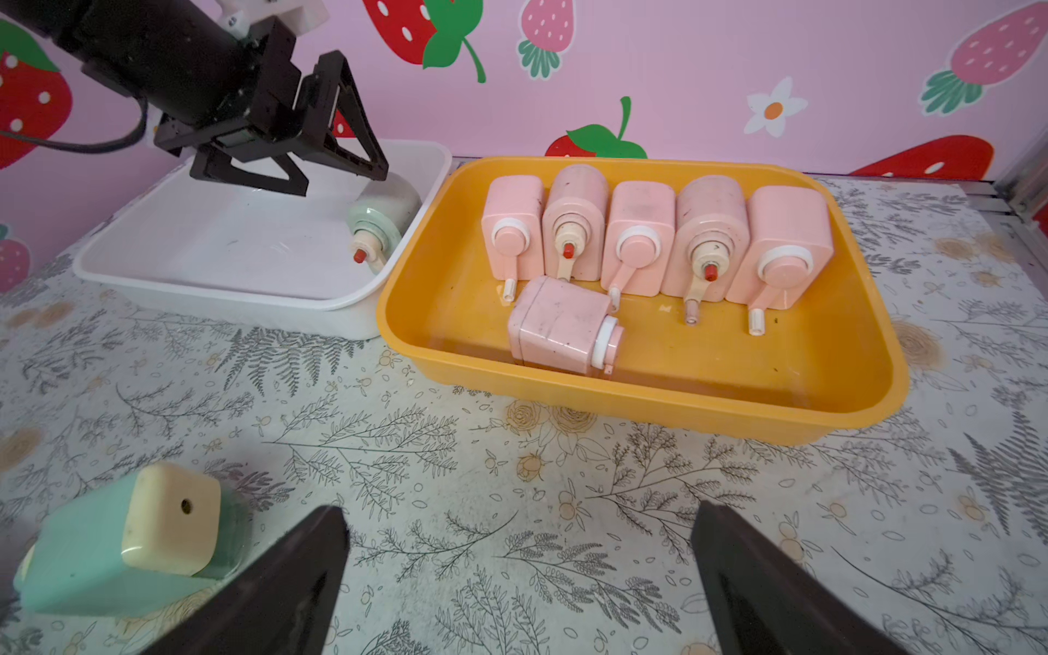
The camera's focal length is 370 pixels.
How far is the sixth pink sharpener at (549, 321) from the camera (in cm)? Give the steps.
Real span ≈ 7.5 cm
Endpoints: (511, 313), (621, 338)
Span in pixels = √((621 − 511)² + (338 − 313)²) = 113 px
Distance from the camera = focal length × real span / span in pixels = 370 × 7.5 / 113 = 24.6 cm
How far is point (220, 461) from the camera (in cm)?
30.2
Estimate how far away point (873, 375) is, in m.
0.23
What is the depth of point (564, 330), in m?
0.24
